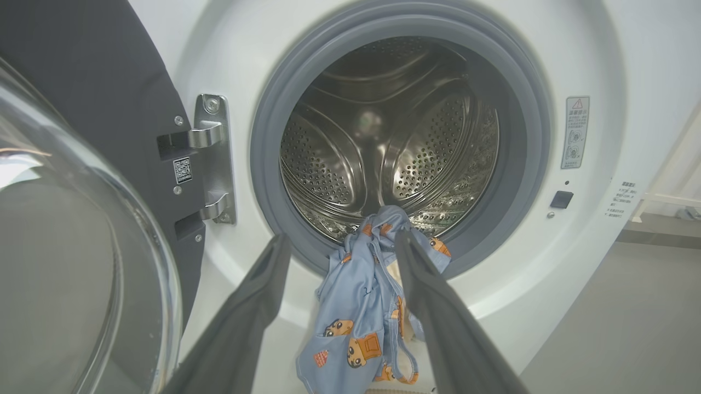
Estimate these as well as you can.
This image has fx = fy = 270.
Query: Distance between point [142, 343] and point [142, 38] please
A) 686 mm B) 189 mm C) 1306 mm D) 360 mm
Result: B
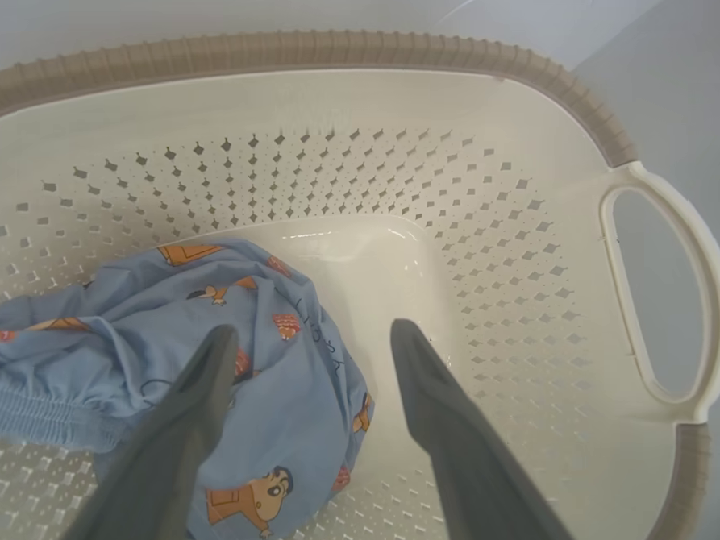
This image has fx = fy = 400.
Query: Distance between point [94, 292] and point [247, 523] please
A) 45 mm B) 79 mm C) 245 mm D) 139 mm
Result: D
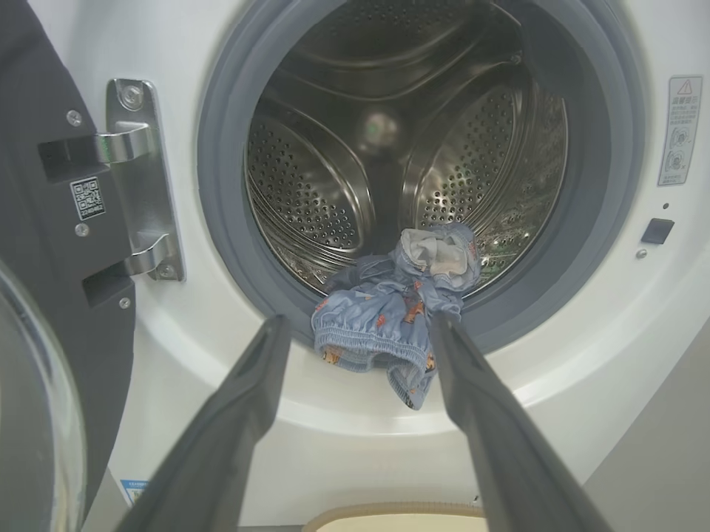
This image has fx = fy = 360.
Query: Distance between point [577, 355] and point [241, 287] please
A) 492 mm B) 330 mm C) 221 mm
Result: B
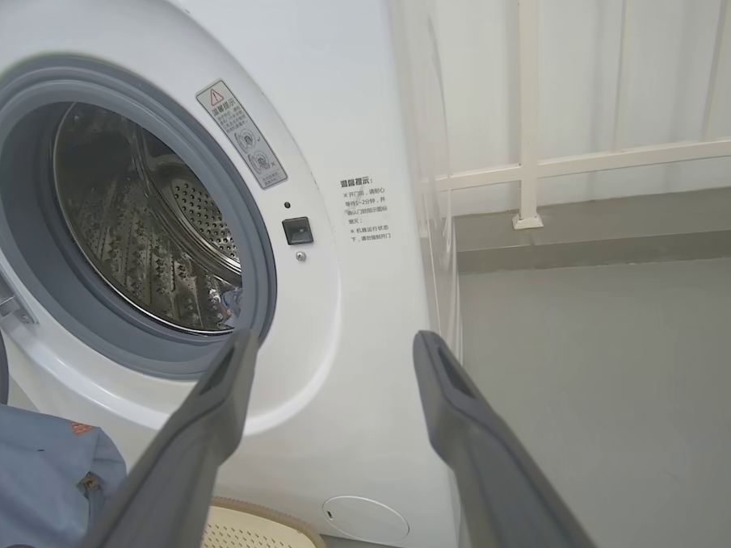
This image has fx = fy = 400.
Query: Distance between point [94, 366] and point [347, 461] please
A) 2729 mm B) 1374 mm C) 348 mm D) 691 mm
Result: C
